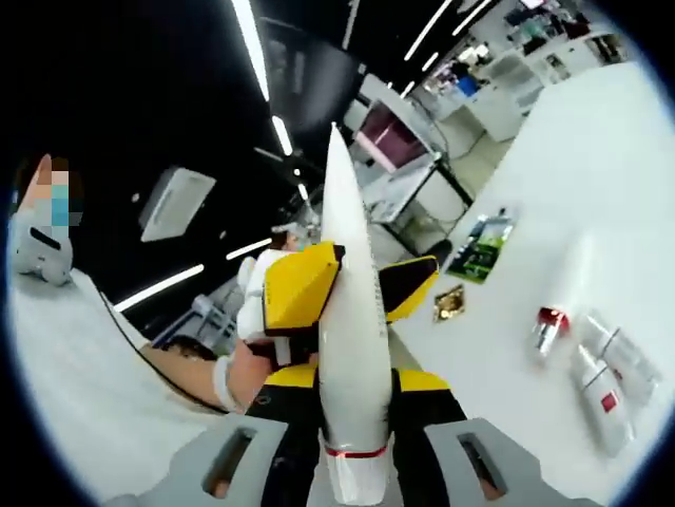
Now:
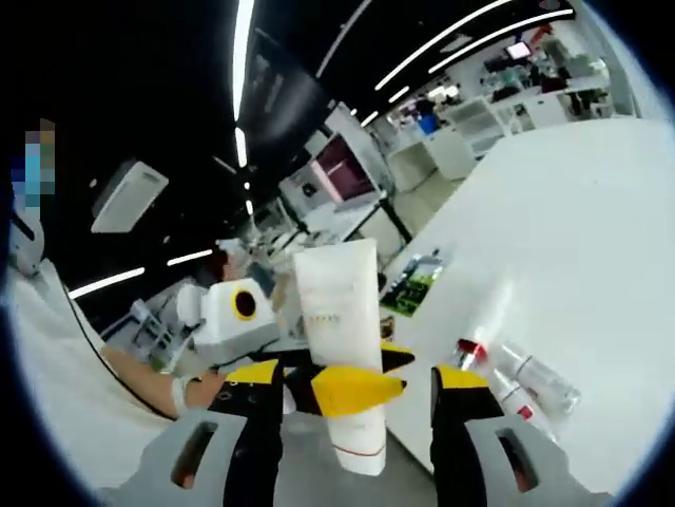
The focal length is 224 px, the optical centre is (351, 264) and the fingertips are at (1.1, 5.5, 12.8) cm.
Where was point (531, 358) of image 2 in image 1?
[618, 332]
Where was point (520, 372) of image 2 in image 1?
[607, 349]
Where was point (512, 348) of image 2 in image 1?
[597, 319]
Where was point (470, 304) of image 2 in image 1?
[548, 267]
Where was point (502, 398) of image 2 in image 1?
[587, 383]
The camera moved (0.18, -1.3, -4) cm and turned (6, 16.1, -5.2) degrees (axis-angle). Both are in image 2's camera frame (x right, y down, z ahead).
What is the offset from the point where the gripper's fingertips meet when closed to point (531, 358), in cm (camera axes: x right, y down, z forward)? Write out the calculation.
In image 1: (618, 332)
Lens distortion: too large to triangulate
Depth ≈ 16.2 cm
Right of the camera ≈ 18.8 cm
Down from the camera ≈ 9.8 cm
From the fingertips = (right, down, depth) − fingertips = (18.8, 9.8, 16.2) − (1.1, 5.5, 12.8) = (17.7, 4.3, 3.4) cm
Is that point where the fingertips would close? no
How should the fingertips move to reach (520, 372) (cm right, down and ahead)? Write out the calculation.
In image 1: (607, 349)
Lens distortion: too large to triangulate
Depth ≈ 16.2 cm
Right of the camera ≈ 17.5 cm
Down from the camera ≈ 11.1 cm
From the fingertips = (right, down, depth) − fingertips = (17.5, 11.1, 16.2) − (1.1, 5.5, 12.8) = (16.4, 5.6, 3.4) cm
Is that point where the fingertips would close? no
